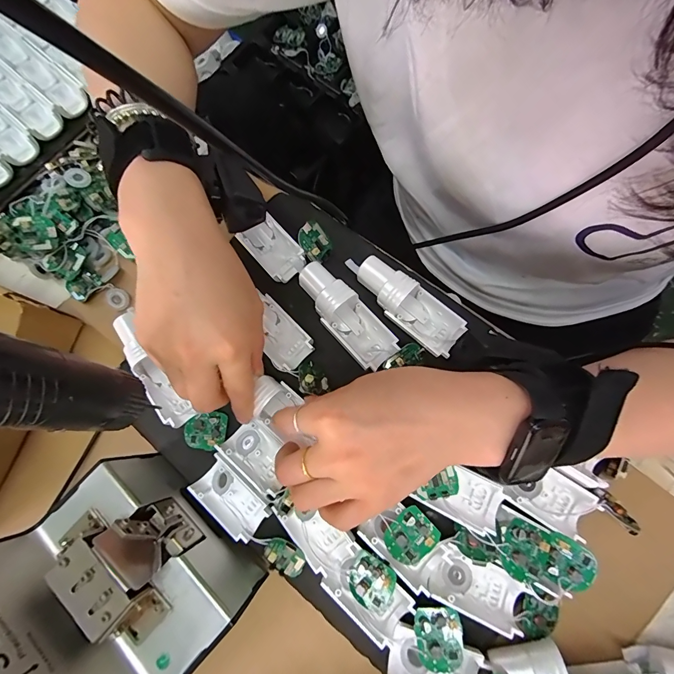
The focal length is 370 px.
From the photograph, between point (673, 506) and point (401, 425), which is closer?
point (401, 425)

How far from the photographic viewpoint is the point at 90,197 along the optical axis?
1.100 feet

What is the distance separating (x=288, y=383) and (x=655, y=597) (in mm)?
292

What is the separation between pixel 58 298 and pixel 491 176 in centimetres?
40.0

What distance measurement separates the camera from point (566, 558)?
0.236 metres

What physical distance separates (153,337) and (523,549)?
263 mm

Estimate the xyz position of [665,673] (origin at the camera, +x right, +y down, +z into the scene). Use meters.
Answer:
(0.195, 0.200, 0.218)

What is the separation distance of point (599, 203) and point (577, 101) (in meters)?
0.058

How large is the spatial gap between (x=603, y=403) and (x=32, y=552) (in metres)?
0.332

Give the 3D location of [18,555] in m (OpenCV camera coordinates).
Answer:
(-0.185, 0.127, 0.213)

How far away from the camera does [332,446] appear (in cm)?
19.2

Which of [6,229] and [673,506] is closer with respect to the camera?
[673,506]

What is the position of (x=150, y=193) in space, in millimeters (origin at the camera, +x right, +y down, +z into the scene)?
(-105, -80, 205)

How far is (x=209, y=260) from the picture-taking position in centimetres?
21.2

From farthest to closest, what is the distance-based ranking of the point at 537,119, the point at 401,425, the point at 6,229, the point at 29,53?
the point at 29,53, the point at 6,229, the point at 537,119, the point at 401,425

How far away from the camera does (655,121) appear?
0.593 feet

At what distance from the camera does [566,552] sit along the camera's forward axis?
0.770 feet

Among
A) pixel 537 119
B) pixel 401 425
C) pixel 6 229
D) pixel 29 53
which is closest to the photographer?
pixel 401 425

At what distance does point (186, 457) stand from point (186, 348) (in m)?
0.128

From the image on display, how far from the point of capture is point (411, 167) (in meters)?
0.317

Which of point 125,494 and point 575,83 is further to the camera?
point 125,494

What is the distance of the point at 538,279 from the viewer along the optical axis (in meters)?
0.363

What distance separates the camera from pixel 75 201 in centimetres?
33.1
